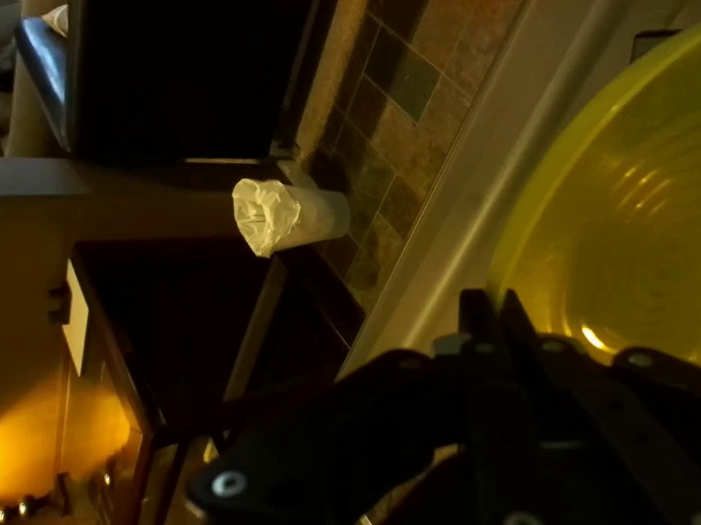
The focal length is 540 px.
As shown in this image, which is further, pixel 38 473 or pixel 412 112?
pixel 38 473

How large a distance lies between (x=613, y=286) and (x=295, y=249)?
1.874 metres

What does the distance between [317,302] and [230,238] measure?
14.51 inches

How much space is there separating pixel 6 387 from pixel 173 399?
1.955 ft

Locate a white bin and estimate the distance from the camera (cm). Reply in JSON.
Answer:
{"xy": [288, 215], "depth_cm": 167.5}

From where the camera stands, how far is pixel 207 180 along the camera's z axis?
5.807 feet

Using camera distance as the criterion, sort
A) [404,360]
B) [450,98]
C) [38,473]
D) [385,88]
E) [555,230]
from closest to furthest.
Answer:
[404,360] → [555,230] → [450,98] → [385,88] → [38,473]

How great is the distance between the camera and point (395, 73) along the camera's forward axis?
1.631 meters

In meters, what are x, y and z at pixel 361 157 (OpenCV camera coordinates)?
(0.038, -0.353, 1.794)

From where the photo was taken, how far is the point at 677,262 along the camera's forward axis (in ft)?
0.644

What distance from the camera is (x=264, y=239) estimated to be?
5.491ft

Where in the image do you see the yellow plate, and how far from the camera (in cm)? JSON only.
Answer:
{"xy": [653, 197], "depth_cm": 18.0}

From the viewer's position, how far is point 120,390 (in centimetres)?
135.6

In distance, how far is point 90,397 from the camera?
1.663m

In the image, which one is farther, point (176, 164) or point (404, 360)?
point (176, 164)

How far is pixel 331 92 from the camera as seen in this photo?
187.8 cm

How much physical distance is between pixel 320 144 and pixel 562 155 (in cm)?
186.5

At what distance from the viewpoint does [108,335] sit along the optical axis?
1.398 m

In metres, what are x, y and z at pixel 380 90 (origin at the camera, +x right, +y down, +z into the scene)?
(0.097, -0.542, 1.685)
